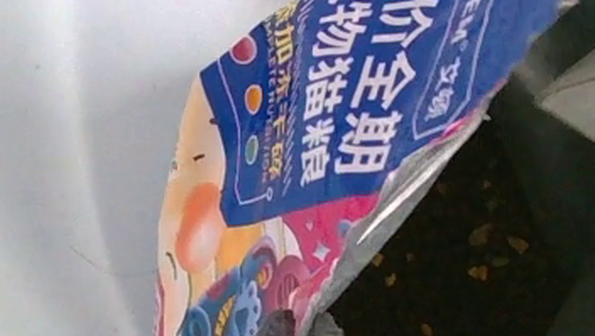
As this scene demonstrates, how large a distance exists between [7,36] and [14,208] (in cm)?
10.6

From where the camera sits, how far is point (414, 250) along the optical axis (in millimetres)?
357

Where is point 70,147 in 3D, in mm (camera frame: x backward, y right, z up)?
(-437, -135, 11)

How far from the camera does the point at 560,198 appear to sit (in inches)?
12.85

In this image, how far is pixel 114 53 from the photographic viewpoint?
452mm

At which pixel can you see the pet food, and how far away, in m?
(453, 291), 0.357 m

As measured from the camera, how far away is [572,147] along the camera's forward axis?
11.83 inches

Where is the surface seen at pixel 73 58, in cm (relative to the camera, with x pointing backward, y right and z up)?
(-45.0, -13.5, 6.5)

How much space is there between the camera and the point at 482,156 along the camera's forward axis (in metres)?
0.348

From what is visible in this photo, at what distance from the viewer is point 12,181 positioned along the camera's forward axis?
1.412 ft

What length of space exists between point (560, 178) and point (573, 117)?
6.62 inches

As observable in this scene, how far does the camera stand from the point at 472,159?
349 mm

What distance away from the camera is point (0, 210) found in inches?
16.78

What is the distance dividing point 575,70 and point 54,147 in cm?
34.8

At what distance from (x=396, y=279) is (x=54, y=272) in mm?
200
